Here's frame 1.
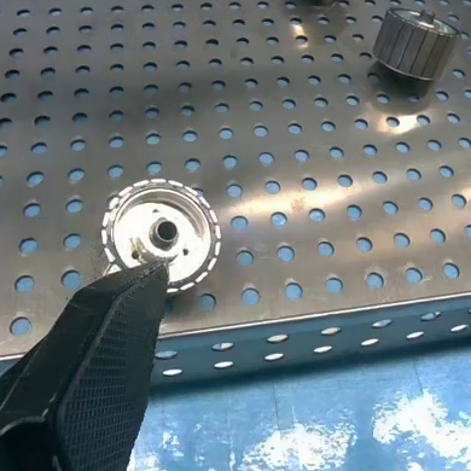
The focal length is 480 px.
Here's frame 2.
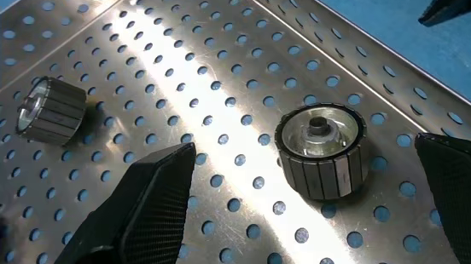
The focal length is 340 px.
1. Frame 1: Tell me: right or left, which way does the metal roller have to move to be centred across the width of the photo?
left
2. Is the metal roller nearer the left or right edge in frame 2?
left
